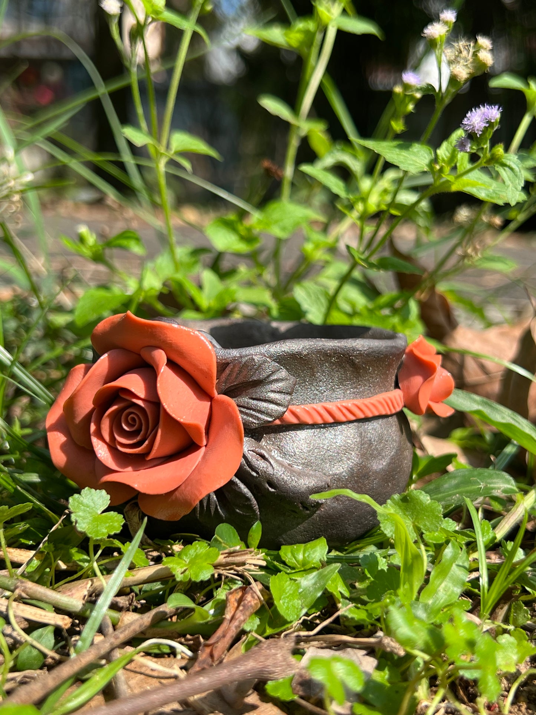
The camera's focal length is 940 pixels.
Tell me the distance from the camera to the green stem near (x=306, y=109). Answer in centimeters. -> 49.2 cm
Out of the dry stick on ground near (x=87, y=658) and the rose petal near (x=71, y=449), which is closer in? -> the dry stick on ground
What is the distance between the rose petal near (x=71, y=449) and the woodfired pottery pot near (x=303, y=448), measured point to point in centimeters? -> 7.6 cm
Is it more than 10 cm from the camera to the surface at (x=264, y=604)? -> yep
